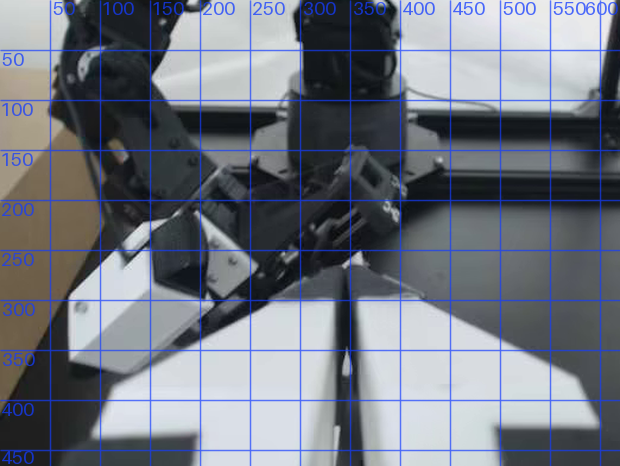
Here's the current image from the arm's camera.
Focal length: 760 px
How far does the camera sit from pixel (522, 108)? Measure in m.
0.94 m
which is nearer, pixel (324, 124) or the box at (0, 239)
The box at (0, 239)
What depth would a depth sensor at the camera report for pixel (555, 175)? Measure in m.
0.76 m
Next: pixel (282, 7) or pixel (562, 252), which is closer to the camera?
Pixel (562, 252)
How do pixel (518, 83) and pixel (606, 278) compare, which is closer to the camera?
Pixel (606, 278)
